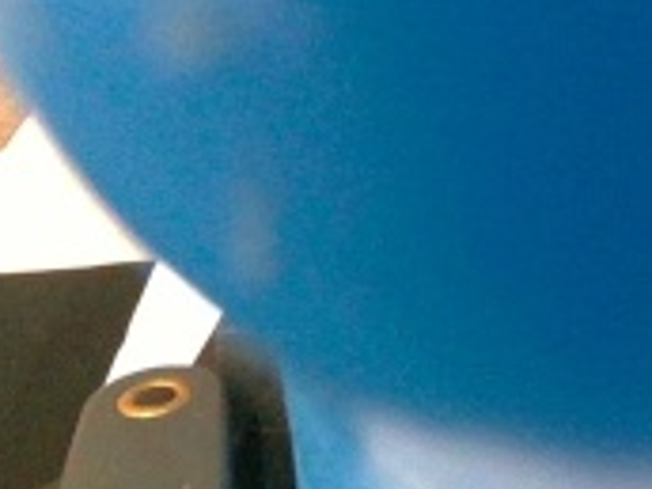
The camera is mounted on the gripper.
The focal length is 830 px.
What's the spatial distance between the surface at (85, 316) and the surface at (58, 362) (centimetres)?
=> roughly 2.2cm
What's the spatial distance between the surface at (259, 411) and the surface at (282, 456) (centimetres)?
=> roughly 0.5cm
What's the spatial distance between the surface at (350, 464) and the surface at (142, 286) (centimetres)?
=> roughly 29.4cm
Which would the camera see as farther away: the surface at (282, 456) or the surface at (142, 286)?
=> the surface at (142, 286)
